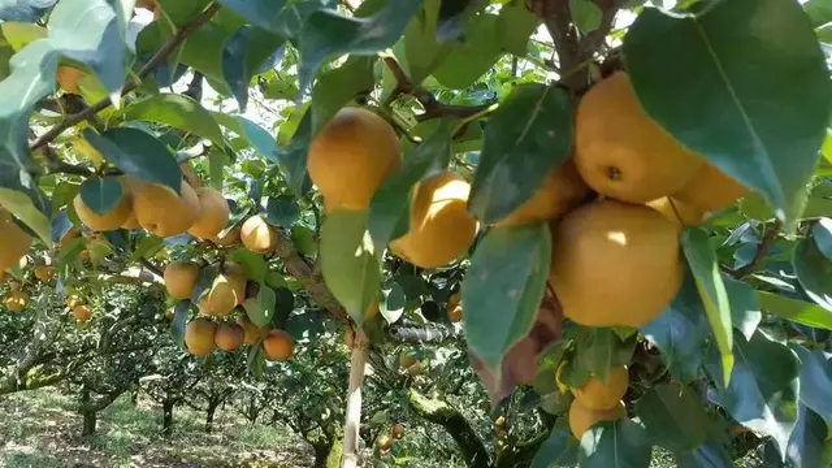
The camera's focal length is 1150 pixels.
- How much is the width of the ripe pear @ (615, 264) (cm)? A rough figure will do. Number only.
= 8
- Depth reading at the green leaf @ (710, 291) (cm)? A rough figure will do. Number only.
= 66
